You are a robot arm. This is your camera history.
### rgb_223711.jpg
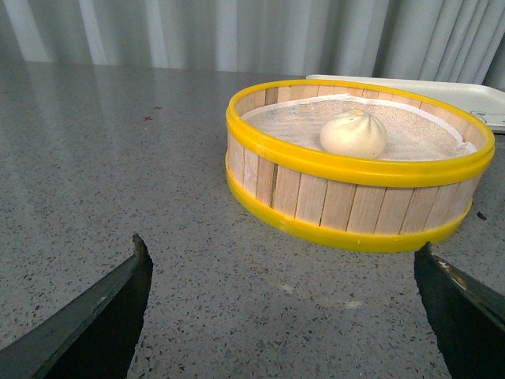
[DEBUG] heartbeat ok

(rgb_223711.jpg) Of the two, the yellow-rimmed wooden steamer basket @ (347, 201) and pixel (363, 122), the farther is pixel (363, 122).
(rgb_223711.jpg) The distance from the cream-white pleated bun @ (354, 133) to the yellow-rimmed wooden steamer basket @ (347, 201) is 9 cm.
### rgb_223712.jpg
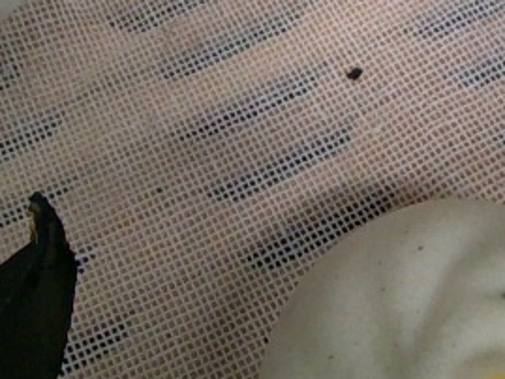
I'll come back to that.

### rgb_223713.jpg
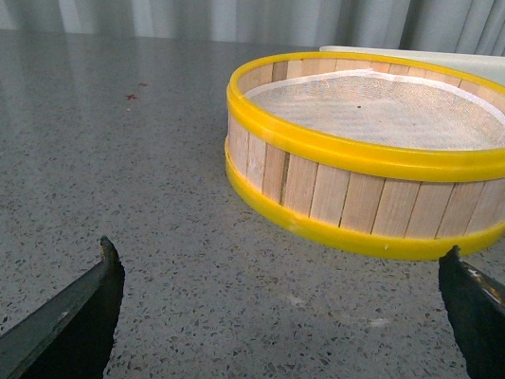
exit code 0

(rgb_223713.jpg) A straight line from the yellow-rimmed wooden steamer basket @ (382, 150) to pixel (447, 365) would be 10 cm long.
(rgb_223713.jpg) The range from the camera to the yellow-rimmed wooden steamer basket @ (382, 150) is 19 cm.
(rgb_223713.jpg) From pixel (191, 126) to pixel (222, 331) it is 23 cm.
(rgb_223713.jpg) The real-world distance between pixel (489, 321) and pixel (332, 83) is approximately 32 cm.
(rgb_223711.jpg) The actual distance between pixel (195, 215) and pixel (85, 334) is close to 18 cm.
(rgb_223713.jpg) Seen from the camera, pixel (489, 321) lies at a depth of 8 cm.
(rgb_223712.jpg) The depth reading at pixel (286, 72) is 14 cm.
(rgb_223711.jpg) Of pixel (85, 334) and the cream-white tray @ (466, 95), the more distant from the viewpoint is the cream-white tray @ (466, 95).
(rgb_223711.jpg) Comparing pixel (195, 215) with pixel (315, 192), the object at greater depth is pixel (195, 215).
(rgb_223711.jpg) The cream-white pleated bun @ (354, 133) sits 26 cm from the camera.
